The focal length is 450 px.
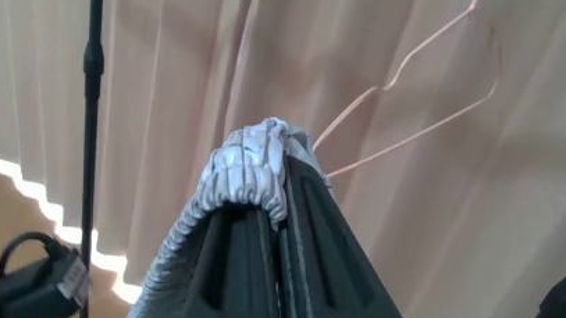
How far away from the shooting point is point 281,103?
0.905 metres

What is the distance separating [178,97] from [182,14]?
0.177 metres

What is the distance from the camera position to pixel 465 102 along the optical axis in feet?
2.476

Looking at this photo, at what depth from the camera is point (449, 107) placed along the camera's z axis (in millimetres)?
769

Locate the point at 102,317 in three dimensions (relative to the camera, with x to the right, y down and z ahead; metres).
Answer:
(-0.501, 0.440, 1.190)

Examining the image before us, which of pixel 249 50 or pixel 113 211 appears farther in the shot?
pixel 113 211

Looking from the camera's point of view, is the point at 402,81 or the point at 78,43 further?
the point at 78,43

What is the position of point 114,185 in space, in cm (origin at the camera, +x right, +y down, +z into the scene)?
(-45.5, 7.1, 118.7)

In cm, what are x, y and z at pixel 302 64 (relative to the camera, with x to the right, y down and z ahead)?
(3.4, -17.4, 86.0)

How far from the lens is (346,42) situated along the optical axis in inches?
31.97

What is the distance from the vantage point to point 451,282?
85.4cm

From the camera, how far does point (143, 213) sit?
3.861 feet

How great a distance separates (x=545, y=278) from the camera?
77.8 cm

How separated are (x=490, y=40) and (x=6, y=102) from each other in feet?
4.219

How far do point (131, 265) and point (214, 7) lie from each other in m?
0.769

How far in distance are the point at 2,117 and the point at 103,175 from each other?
0.457 meters

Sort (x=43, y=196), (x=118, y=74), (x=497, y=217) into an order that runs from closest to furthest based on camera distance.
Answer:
(x=497, y=217), (x=118, y=74), (x=43, y=196)

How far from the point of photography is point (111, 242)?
126.6cm

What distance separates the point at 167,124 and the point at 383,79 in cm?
50.4

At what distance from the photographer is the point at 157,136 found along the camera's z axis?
1.074 m

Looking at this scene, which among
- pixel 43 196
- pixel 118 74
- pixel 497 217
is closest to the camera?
pixel 497 217

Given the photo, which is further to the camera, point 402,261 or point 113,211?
point 113,211

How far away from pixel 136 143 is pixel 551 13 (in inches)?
33.97
